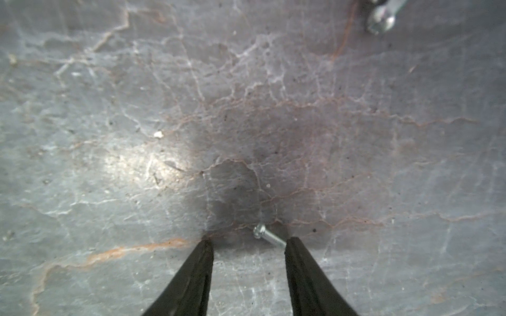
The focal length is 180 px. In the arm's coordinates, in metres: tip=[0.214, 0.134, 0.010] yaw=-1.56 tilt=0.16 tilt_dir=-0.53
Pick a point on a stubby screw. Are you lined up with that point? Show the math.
Stubby screw: pixel (261, 232)
Going straight down, the gripper lands at: (249, 248)
Error right in the image ≈ 0.006 m
Error up in the image ≈ 0.010 m
Image right, in the arm's axes = (cos(yaw), sin(yaw)) = (cos(-1.56), sin(-1.56)) = (0.011, -1.000)
Image up, in the arm's axes = (-sin(yaw), cos(yaw)) = (1.000, 0.011)
Move = error right × image right + error up × image up = 0.006 × (0.011, -1.000) + 0.010 × (1.000, 0.011) = (0.010, -0.006) m
New position = tip + move = (0.214, 0.134) + (0.010, -0.006) = (0.224, 0.128) m
Distance to move = √(0.010² + (-0.006)²) = 0.012 m
Lined up (within 0.02 m)? 0.012 < 0.02, so yes
